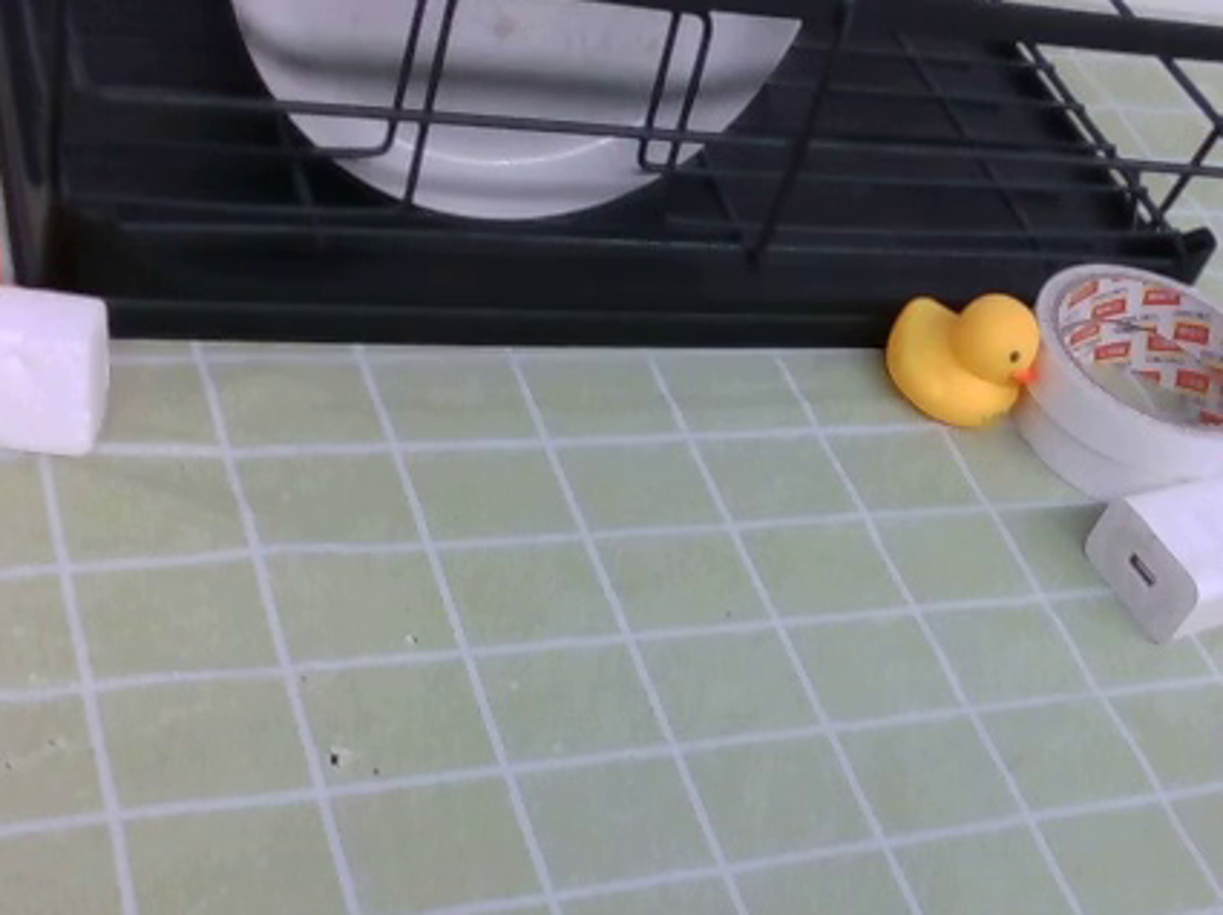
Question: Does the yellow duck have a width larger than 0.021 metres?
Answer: yes

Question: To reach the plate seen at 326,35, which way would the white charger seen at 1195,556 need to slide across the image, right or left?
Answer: left

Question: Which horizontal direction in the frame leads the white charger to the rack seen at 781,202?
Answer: left

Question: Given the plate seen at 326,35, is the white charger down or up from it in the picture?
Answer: down

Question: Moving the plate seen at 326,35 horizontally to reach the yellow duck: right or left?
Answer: right

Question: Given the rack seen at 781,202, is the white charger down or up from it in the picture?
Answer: down

